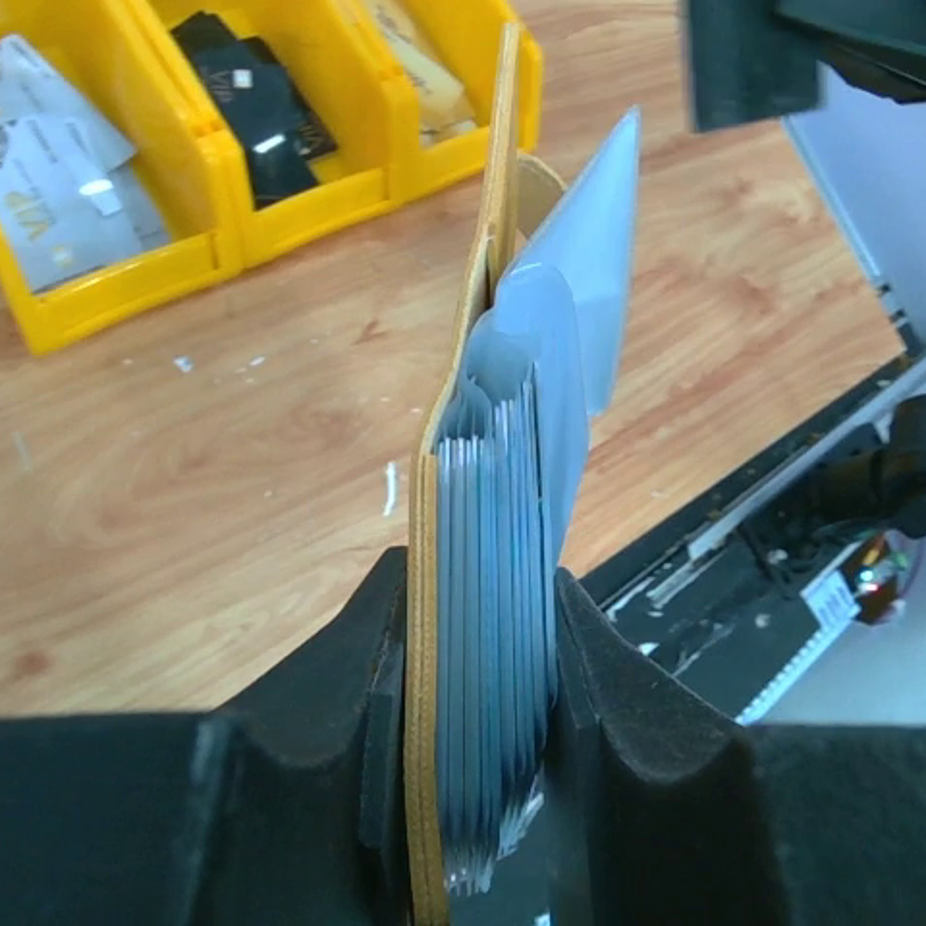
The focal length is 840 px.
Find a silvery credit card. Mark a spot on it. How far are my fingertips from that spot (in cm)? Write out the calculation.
Where the fingertips would meet: at (491, 575), depth ≈ 14.9 cm
Silvery credit card: at (68, 236), depth ≈ 42.1 cm
Ahead = object depth − fingertip depth = 42.1 − 14.9 = 27.2 cm
Right of the fingertips ≈ -21.6 cm
Down from the fingertips ≈ -13.8 cm
Total distance = √(ahead² + right² + down²) = √(27.2² + (-21.6)² + (-13.8)²) = 37.4 cm
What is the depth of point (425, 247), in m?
0.557
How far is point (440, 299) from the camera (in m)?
0.552
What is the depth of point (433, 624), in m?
0.102
